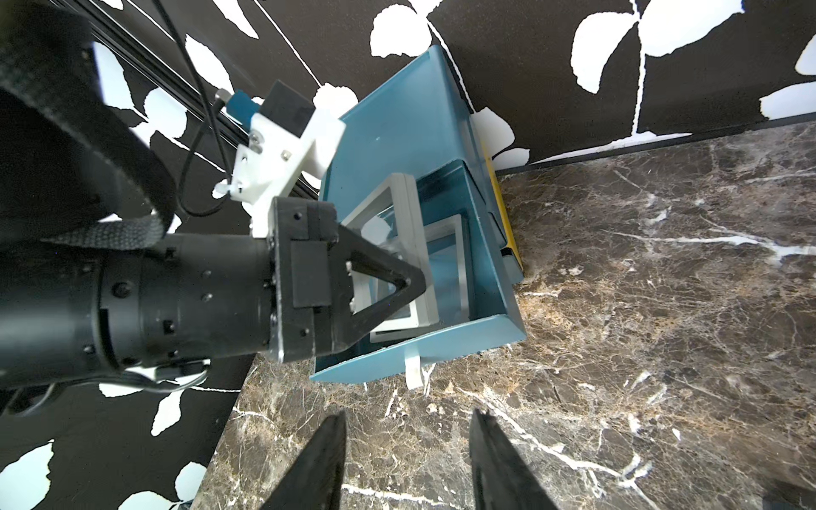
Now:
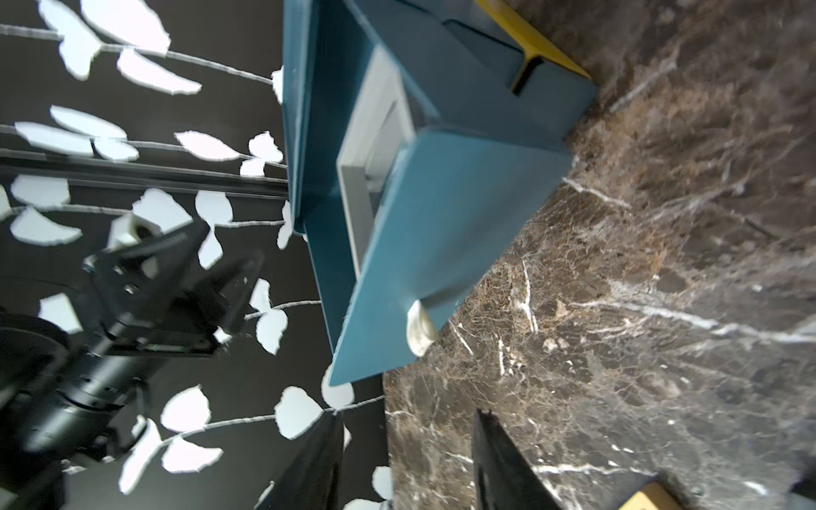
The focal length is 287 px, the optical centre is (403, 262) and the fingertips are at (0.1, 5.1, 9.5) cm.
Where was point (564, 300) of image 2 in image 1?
[454, 383]
